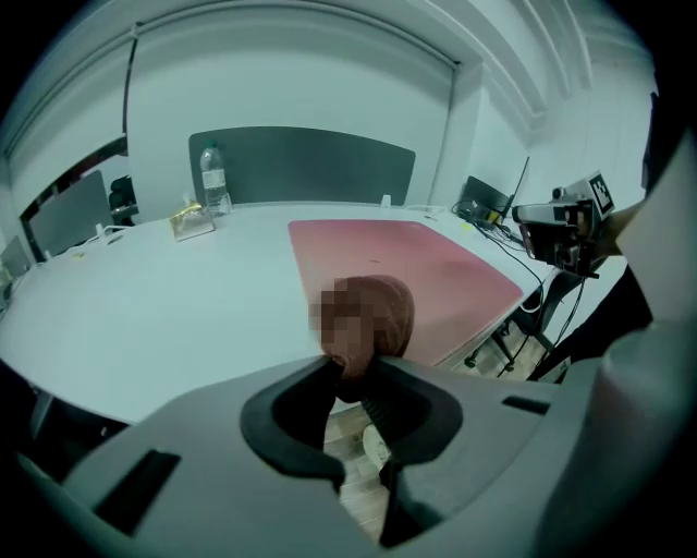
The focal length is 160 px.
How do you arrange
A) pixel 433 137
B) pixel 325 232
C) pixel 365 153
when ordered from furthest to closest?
pixel 433 137 > pixel 365 153 > pixel 325 232

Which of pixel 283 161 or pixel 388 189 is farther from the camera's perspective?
pixel 388 189

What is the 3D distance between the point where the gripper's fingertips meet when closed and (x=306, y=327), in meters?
0.070

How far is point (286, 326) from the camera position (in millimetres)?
156

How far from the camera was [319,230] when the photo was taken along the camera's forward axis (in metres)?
0.361

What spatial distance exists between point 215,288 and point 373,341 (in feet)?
0.681

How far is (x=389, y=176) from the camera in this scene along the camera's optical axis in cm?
57.8

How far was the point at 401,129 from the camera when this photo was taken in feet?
2.269

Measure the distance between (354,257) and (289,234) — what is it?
0.154m

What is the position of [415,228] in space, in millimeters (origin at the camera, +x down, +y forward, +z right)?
(-156, 481, 208)

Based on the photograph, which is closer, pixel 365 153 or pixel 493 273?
pixel 493 273

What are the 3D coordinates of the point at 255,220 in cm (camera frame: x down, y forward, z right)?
(-15.0, 38.1, -24.3)

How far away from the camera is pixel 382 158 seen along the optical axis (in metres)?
0.526

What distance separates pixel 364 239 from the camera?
0.348m

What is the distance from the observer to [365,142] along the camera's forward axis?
0.472 m

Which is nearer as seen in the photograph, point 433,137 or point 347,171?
point 347,171

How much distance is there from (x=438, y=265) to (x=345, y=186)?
44.3 cm

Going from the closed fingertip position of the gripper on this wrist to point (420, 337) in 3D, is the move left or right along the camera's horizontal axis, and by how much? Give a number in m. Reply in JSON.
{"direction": "right", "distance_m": 0.069}

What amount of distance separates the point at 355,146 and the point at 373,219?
27.4 centimetres

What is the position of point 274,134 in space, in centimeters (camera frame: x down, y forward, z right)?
(-42.7, 37.0, -21.9)

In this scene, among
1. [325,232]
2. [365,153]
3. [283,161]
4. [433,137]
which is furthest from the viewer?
[433,137]

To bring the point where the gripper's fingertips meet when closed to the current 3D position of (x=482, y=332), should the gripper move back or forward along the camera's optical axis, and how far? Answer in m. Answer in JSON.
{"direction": "forward", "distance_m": 0.061}

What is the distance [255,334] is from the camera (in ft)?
0.468

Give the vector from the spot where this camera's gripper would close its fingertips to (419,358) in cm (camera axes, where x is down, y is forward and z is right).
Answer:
(2.3, 3.1, 6.0)

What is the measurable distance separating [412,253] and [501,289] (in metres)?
0.201

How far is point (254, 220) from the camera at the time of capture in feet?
1.248

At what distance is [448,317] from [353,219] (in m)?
0.366
